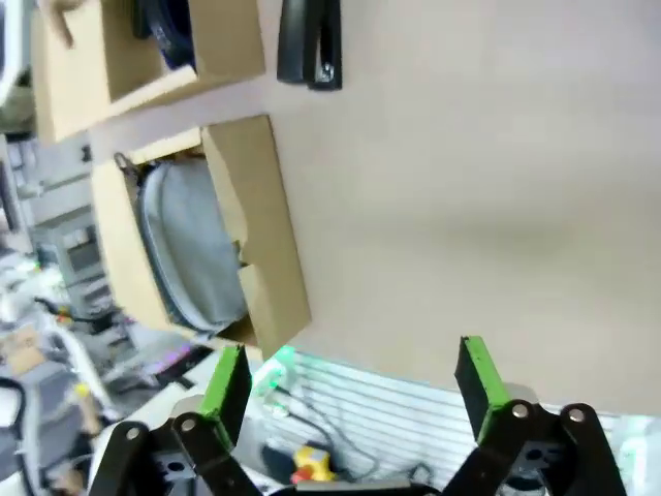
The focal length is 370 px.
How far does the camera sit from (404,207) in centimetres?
31.9

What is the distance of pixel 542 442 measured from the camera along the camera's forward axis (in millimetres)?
78

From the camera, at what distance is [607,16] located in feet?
0.55

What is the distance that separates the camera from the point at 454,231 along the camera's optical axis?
0.989 feet

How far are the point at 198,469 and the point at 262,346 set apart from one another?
298mm

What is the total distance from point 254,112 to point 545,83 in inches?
10.96

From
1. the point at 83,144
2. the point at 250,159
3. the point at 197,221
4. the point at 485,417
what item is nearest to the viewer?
the point at 485,417

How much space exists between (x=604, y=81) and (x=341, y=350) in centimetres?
37.9

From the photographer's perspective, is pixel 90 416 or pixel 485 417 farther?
pixel 90 416

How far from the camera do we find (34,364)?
2224 mm

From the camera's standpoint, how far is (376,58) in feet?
0.91

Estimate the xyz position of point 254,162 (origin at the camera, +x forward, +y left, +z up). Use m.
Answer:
(0.346, 0.073, 0.089)

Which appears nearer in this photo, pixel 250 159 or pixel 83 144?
pixel 250 159

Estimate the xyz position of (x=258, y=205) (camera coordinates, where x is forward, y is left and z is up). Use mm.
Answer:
(353, 69, 49)

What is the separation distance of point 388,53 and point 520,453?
29.0 centimetres

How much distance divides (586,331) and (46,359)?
3.31 m

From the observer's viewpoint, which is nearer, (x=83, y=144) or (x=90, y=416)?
(x=90, y=416)

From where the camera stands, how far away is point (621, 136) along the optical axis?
19.8 cm

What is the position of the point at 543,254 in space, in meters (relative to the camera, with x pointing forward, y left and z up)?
(0.264, -0.168, 0.001)

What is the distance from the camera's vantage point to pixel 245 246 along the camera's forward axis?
1.111ft

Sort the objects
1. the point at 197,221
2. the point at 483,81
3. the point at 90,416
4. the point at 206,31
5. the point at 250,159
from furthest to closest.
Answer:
1. the point at 90,416
2. the point at 197,221
3. the point at 250,159
4. the point at 206,31
5. the point at 483,81

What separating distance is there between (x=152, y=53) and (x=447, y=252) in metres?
0.44

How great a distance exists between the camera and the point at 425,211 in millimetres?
310
